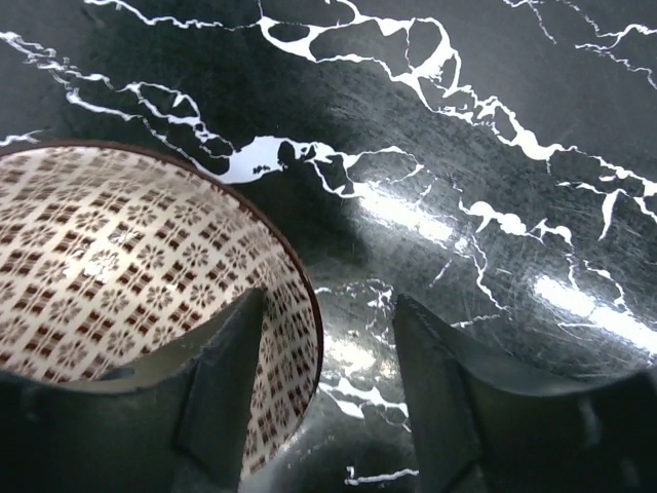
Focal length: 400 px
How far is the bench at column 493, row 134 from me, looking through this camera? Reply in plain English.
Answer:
Looks like 6.5 inches.
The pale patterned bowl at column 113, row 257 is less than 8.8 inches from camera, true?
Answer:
yes
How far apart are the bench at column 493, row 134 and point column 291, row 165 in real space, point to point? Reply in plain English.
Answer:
The distance is about 3.3 inches.
